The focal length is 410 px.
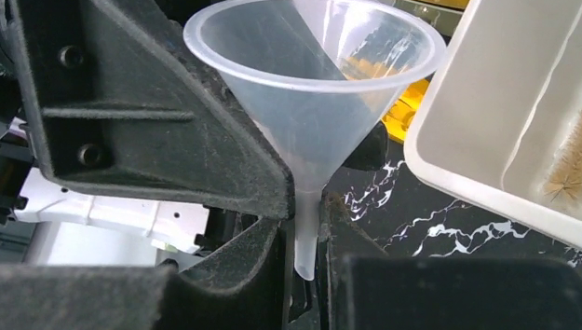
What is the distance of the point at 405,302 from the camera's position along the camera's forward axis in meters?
0.031

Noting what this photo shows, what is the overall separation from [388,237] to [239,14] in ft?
1.259

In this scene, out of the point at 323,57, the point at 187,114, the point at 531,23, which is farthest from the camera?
the point at 531,23

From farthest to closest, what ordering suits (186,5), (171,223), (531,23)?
(171,223) → (531,23) → (186,5)

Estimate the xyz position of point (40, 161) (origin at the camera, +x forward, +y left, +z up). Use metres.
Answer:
(0.129, 0.075, 0.001)

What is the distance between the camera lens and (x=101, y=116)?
12.1 cm

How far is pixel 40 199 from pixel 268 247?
0.433 m

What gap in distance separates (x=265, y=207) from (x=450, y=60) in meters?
0.223

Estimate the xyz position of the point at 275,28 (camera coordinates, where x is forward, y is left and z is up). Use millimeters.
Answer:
(123, 5, 42)

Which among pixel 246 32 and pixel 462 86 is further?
pixel 462 86

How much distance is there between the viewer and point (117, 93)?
4.81 inches

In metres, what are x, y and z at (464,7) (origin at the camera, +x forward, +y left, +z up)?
(0.342, -0.155, 0.140)

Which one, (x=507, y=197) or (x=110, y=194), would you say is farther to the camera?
(x=507, y=197)

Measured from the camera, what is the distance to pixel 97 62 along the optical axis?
0.124m

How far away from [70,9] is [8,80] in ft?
0.435

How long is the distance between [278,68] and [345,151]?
0.037m

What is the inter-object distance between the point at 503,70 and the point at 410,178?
187mm

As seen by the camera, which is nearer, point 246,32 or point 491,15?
point 246,32

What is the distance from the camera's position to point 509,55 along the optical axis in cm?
29.5

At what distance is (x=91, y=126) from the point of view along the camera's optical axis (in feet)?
0.426

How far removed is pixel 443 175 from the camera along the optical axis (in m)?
0.243

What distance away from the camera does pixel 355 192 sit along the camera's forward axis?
529mm

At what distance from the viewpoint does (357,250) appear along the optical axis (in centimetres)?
8.7
